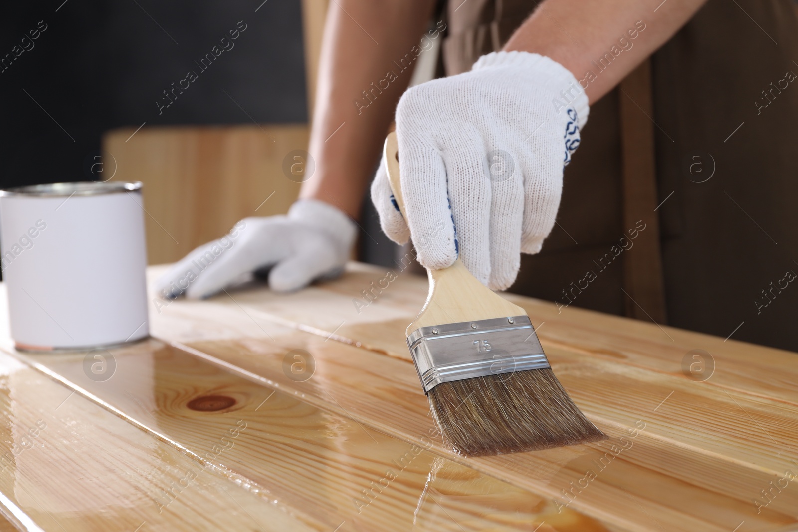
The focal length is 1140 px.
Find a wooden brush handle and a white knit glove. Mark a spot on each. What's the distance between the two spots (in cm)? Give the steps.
Wooden brush handle: pixel (450, 280), depth ≈ 63.1 cm
White knit glove: pixel (483, 163), depth ≈ 65.6 cm
Difference in the image plane ≈ 6.9 cm
Depth difference = 65.6 - 63.1 = 2.5 cm
Straight-line distance = sqrt(difference in the image plane^2 + depth difference^2) = sqrt(6.9^2 + 2.5^2) = 7.3 cm
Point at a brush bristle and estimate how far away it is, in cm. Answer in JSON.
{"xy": [508, 413], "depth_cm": 58.1}
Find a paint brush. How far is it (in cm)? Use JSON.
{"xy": [485, 364], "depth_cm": 60.0}
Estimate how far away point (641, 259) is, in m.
0.925
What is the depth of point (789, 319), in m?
0.930
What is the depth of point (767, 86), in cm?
89.4
